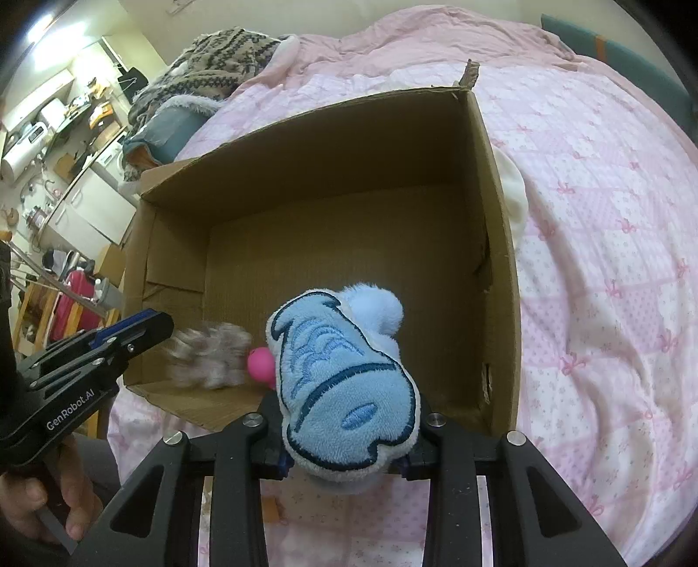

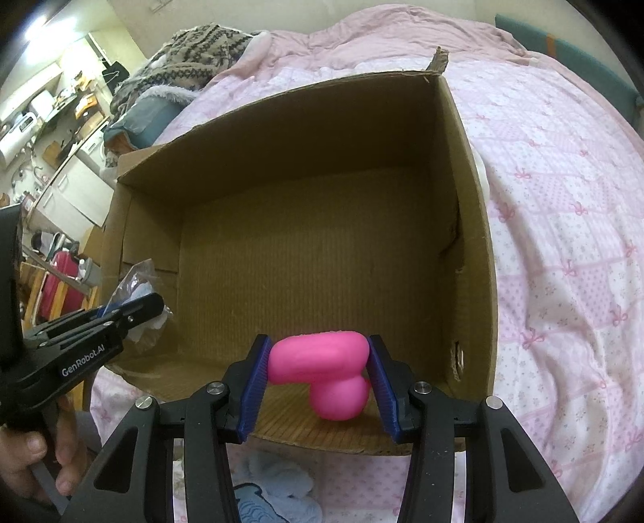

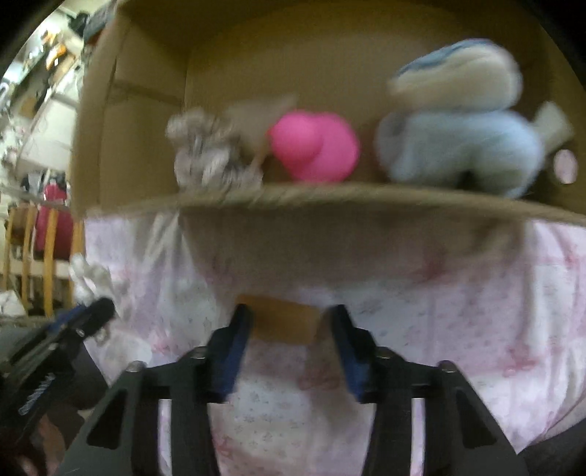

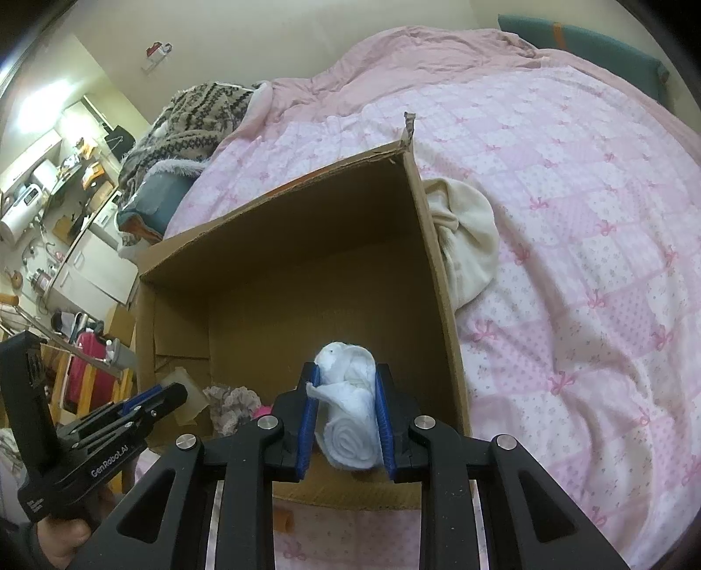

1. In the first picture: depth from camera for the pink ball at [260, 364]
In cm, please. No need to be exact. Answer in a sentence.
From the lens, the pink ball at [260, 364] is about 19 cm away.
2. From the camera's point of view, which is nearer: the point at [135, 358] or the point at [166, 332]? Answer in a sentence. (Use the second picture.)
Of the point at [135, 358] and the point at [166, 332], the shallower in depth is the point at [135, 358].
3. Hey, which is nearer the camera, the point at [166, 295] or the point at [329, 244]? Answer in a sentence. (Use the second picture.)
Out of the point at [166, 295] and the point at [329, 244], closest to the camera is the point at [329, 244].
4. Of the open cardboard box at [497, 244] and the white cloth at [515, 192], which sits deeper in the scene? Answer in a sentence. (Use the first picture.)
Of the open cardboard box at [497, 244] and the white cloth at [515, 192], the one with the larger depth is the white cloth.
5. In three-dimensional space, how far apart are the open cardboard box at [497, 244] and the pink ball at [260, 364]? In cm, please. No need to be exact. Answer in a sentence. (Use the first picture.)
distance from the open cardboard box at [497, 244] to the pink ball at [260, 364] is roughly 18 cm
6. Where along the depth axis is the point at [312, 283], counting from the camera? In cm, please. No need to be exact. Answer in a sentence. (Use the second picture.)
From the look of it, the point at [312, 283] is 20 cm from the camera.
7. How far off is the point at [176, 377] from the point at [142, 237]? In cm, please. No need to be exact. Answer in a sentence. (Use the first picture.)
A string stretched from the point at [142, 237] to the point at [176, 377] would measure 14 cm.
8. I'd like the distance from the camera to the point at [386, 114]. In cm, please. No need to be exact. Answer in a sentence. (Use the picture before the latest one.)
Measured from the camera, the point at [386, 114] is 11 cm away.
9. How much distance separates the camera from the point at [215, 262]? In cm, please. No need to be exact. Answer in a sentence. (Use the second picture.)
The range from the camera to the point at [215, 262] is 24 cm.
